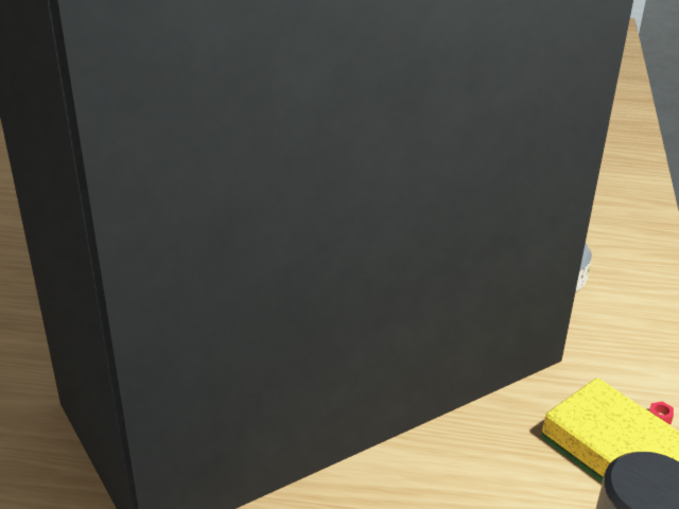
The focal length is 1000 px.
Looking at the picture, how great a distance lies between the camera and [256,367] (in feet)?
2.353

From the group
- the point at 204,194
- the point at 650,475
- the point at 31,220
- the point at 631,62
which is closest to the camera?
the point at 204,194

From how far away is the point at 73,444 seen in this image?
0.842m

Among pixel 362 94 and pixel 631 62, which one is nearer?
pixel 362 94

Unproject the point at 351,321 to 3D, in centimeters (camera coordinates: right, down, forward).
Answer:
(0.9, 5.0, 74.7)

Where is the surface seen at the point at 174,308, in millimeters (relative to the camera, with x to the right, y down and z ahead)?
(-107, 35, 646)

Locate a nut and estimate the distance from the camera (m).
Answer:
[662, 409], 0.880 m

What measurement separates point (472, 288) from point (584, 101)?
0.560 ft

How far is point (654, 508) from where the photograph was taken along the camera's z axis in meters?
0.643

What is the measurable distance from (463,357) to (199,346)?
26.4 cm

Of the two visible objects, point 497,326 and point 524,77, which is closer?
point 524,77

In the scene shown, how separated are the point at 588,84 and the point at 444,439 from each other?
0.320m

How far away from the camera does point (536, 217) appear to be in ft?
2.625

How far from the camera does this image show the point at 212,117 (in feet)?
1.919

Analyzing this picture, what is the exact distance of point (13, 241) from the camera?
1.077 meters

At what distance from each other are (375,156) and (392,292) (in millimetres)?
126

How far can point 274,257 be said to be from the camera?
67.0 cm

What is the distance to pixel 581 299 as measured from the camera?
1.011m
